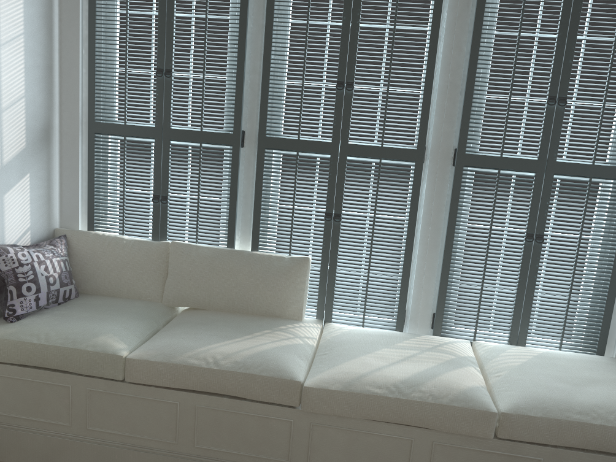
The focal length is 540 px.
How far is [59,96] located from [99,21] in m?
0.46

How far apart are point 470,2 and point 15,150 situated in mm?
2341

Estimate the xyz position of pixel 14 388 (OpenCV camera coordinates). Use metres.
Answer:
(-1.33, 0.72, 2.47)

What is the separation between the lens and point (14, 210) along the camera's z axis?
107 inches

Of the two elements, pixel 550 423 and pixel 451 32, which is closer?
pixel 550 423

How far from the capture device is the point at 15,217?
8.96 feet

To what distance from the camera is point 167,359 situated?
2.34 meters

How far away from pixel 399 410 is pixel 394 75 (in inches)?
62.0

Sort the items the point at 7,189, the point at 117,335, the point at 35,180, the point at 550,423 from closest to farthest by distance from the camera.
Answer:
the point at 550,423
the point at 117,335
the point at 7,189
the point at 35,180

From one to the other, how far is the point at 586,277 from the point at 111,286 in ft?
8.13

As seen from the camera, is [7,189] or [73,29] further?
[73,29]

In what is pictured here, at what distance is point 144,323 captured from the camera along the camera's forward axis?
8.76ft

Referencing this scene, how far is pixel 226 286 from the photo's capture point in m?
2.86

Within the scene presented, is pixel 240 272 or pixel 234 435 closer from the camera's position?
pixel 234 435

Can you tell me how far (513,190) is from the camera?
8.92ft

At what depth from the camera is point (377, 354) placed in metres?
2.51

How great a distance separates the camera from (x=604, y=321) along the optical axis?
276 centimetres

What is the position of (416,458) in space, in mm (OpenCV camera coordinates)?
(447, 935, 2237)

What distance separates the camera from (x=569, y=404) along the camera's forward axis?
2191 millimetres

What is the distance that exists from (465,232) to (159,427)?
174 centimetres

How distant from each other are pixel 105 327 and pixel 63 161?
1.08m

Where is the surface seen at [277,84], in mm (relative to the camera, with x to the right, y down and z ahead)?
(-156, -751, 2787)

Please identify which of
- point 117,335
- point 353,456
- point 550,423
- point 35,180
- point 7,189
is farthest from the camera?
point 35,180
